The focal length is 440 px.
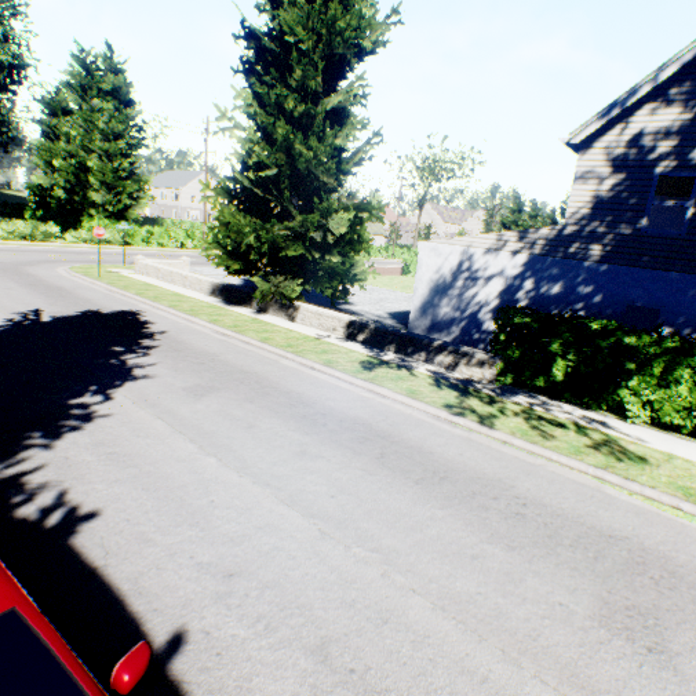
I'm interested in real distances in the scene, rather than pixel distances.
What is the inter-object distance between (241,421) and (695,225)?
12.2m

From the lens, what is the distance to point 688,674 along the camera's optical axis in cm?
400

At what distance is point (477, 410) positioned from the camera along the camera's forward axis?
9592 mm

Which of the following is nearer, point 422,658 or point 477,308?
point 422,658

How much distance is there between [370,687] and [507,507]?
3.39m

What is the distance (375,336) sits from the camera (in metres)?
13.9

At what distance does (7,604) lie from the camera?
2.42 meters

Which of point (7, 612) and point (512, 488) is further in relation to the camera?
point (512, 488)

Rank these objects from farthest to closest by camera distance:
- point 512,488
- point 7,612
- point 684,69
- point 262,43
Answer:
1. point 262,43
2. point 684,69
3. point 512,488
4. point 7,612

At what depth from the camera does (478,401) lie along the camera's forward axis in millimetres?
10095

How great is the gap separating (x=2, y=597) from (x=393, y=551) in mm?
3806

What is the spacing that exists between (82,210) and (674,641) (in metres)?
56.6

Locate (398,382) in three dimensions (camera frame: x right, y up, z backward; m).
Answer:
(1.28, -0.84, -10.86)

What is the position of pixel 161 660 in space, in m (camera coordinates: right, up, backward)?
(-1.52, -2.56, -3.79)

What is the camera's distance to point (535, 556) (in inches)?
211

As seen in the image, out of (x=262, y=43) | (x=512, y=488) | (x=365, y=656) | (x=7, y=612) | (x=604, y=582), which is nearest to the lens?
(x=7, y=612)

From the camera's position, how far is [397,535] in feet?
18.1

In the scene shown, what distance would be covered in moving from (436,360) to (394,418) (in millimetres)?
4023

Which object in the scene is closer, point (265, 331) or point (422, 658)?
point (422, 658)

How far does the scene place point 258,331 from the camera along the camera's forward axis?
1438cm

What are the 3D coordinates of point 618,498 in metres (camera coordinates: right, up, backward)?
(4.28, -2.37, -6.84)

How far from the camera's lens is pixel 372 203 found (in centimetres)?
1783

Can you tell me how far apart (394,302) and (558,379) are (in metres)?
14.4
